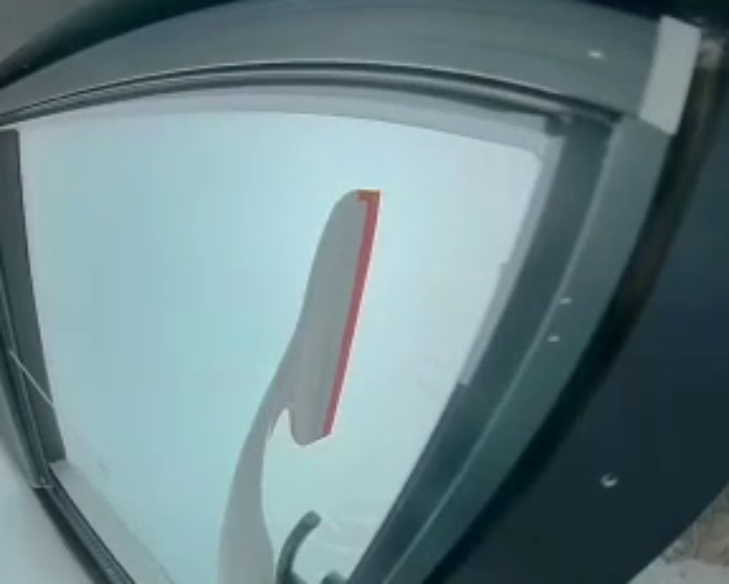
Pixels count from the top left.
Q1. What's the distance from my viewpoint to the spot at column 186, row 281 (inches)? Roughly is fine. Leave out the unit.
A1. 13

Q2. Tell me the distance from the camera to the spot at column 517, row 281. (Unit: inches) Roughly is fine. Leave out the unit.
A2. 6

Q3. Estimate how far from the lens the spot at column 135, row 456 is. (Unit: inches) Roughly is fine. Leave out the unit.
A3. 18

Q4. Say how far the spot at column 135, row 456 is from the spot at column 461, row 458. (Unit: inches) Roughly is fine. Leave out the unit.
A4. 20

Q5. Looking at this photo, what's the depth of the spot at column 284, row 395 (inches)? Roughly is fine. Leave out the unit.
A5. 4

